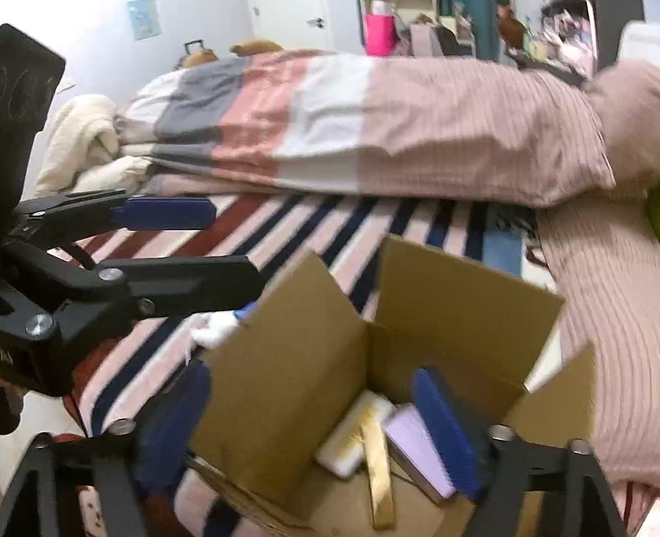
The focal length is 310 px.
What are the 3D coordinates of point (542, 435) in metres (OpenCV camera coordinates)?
(0.119, 0.088, 0.122)

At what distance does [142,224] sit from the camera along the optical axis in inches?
6.10

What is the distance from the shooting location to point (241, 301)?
0.355 feet

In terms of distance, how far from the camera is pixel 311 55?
2.026 ft

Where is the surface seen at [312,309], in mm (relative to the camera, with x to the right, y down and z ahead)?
(-11, 26, 197)

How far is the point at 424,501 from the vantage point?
199mm

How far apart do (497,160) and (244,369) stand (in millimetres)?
441

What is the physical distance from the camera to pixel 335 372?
0.214 m

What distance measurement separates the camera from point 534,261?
1.325 feet

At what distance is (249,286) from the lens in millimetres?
109

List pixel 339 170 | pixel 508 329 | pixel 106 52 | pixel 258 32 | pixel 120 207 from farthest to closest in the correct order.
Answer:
pixel 258 32 > pixel 106 52 > pixel 339 170 > pixel 508 329 > pixel 120 207

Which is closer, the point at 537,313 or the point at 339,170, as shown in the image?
the point at 537,313

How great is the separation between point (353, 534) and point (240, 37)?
11.698ft

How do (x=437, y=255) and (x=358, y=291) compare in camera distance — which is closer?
(x=437, y=255)

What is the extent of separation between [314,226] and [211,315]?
22.8 centimetres

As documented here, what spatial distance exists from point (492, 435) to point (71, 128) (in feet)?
3.139

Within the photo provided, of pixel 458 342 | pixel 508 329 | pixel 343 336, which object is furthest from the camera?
pixel 343 336

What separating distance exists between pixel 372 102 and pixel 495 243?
31.3 centimetres

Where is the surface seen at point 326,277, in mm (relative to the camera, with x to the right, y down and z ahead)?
(-2, 6, 209)

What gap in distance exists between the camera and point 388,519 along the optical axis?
18.8 centimetres

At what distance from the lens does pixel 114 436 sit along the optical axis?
62 millimetres

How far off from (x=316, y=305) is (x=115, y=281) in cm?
13.8

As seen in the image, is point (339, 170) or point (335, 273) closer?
point (335, 273)
